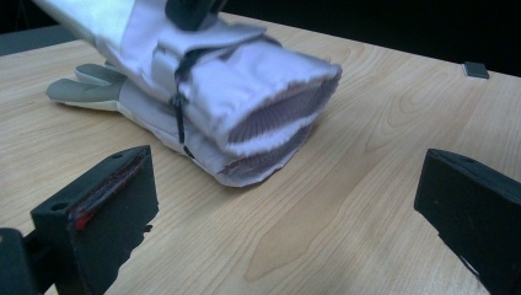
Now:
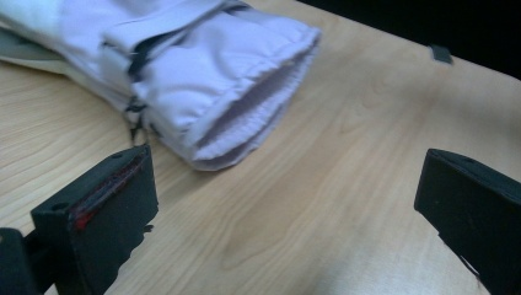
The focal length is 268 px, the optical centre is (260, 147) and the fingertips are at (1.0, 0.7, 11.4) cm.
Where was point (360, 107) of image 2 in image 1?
[386, 126]
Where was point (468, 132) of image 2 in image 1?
[509, 146]
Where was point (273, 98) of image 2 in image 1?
[295, 122]
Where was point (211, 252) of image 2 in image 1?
[236, 264]
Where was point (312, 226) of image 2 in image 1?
[335, 242]
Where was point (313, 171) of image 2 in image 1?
[337, 189]
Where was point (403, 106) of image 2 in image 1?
[433, 123]
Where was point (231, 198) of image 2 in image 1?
[257, 214]
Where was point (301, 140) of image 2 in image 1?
[325, 160]
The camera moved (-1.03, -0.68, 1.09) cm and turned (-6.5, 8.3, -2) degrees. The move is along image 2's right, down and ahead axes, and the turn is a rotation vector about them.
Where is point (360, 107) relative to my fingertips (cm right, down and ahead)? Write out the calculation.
In image 1: (386, 126)
Lens distortion: small
Corrected for the turn = (386, 126) rotated by (6.5, -8.3, 2) degrees = (344, 101)
Disparity in x = 344 - 360 = -16 px
Pixels from centre = 344 - 260 = 84 px
Depth = (focal length * move right - pixels from centre * move ahead) / disparity = (268 * (-1.03) - 84 * 1.09) / (-16) = (-276.04 - 91.56) / (-16) = -367.6 / (-16) = 23.0 cm
Right of the camera = (x - centre x) * depth / focal length = (360 - 260) * 23.0 / 268 = 8.6 cm
Down from the camera = (y - centre y) * depth / focal length = (107 - 147) * 23.0 / 268 = -3.4 cm
Offset = (right, down, depth) - fingertips = (8.6, -3.4, 23.0) - (1.0, 0.7, 11.4) = (7.6, -4.1, 11.6) cm
Would the fingertips close on that exact spot? no
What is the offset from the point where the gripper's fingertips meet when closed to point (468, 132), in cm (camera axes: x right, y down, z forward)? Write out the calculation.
In image 1: (509, 146)
Lens distortion: small
Corrected for the turn = (509, 146) rotated by (6.5, -8.3, 2) degrees = (446, 124)
Disparity in x = 446 - 468 = -22 px
Pixels from centre = 446 - 260 = 186 px
Depth = (focal length * move right - pixels from centre * move ahead) / disparity = (268 * (-1.03) - 186 * 1.09) / (-22) = (-276.04 - 202.74) / (-22) = -478.78 / (-22) = 21.8 cm
Right of the camera: about 17.1 cm
Down from the camera: about -1.3 cm
Offset = (right, down, depth) - fingertips = (17.1, -1.3, 21.8) - (1.0, 0.7, 11.4) = (16.1, -2.0, 10.4) cm
Would the fingertips close on that exact spot? no
